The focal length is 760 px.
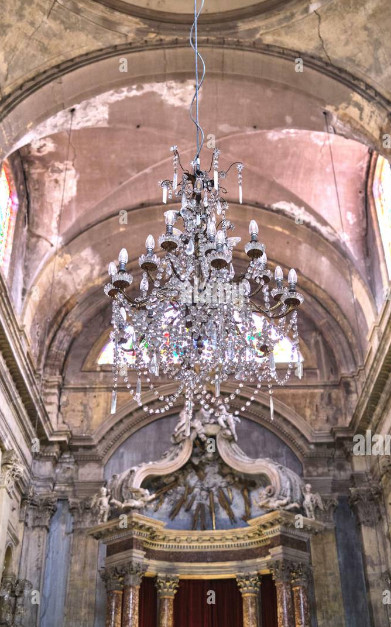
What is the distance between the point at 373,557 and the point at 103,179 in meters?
8.55

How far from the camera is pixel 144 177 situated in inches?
572

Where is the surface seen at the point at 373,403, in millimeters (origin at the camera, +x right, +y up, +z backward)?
(3110, -1568, -13124)

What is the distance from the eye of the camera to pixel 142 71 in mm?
11895

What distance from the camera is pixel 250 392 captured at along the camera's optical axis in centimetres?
1581

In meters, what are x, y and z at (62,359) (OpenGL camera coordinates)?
(-2.81, -0.99, -16.09)

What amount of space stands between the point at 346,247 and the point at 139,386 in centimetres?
717

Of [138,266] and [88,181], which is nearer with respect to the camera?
[88,181]

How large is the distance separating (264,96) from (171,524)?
26.1ft

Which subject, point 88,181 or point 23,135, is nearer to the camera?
point 23,135

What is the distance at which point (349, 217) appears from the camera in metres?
14.4

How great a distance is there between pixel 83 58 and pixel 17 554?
27.6 ft

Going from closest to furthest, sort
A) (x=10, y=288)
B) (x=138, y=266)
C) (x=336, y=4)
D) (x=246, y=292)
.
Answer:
(x=246, y=292), (x=336, y=4), (x=10, y=288), (x=138, y=266)

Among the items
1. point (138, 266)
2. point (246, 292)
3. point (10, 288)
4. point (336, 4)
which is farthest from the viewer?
point (138, 266)

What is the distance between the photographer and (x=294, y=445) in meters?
15.3

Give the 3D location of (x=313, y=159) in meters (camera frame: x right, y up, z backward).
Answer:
(2.17, 2.84, -13.91)

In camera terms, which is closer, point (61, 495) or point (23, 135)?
point (23, 135)

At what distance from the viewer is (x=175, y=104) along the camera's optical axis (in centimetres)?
1285

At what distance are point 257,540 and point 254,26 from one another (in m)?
8.50

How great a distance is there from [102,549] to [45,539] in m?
1.07

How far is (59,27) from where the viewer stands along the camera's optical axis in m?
11.2

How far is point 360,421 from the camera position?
45.4 feet

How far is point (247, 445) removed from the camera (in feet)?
50.7
